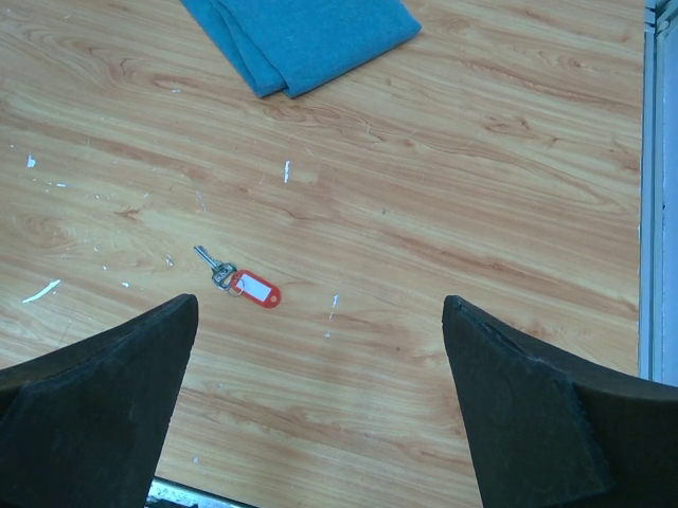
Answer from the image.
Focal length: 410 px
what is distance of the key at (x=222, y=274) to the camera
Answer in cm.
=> 38.2 cm
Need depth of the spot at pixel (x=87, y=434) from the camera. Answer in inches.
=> 3.3 in
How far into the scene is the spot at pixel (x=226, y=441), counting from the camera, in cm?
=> 33.7 cm
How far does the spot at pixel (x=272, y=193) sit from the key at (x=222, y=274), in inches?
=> 3.8 in
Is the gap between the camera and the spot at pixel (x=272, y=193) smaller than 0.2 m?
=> No
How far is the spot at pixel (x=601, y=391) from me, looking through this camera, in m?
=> 0.065 m
